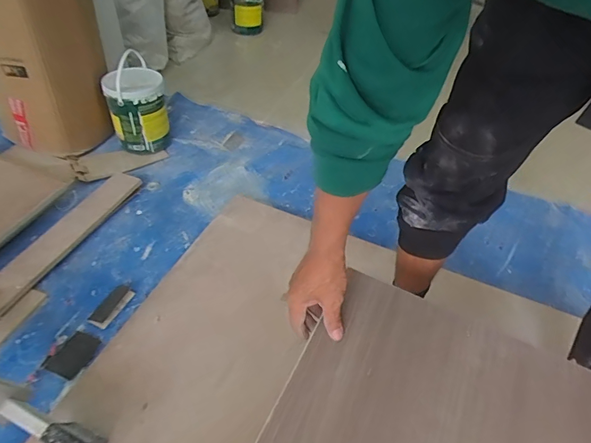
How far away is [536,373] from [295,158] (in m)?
0.93

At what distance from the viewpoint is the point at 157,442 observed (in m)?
0.70

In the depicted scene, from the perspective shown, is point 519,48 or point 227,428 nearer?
point 519,48

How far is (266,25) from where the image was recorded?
199.7 centimetres

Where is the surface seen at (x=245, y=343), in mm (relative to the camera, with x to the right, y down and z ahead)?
(-104, 256, 852)

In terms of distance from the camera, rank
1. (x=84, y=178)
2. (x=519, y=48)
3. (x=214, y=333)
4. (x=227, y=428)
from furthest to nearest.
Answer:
(x=84, y=178) > (x=214, y=333) > (x=227, y=428) > (x=519, y=48)

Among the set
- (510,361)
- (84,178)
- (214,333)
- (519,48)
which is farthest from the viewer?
(84,178)

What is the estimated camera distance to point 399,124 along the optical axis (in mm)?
372

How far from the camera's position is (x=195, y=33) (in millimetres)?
1692

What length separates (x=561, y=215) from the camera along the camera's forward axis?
1207 mm

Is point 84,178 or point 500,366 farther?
point 84,178

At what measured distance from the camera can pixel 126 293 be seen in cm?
91.8

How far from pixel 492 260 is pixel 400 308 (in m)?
0.61

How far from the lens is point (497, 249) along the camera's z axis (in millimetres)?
1100

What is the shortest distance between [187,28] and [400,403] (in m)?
1.63

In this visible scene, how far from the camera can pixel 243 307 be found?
90.9 cm

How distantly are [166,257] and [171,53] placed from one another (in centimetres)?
101.9

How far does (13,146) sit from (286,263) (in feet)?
2.89

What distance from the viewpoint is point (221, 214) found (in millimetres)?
1068

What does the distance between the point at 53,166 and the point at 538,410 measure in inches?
48.10

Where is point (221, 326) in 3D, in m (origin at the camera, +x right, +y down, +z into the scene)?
(-0.158, 0.226, 0.871)

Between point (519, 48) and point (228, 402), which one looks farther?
point (228, 402)

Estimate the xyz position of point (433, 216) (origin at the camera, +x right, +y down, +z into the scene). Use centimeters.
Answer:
(21.2, -0.7, 62.5)
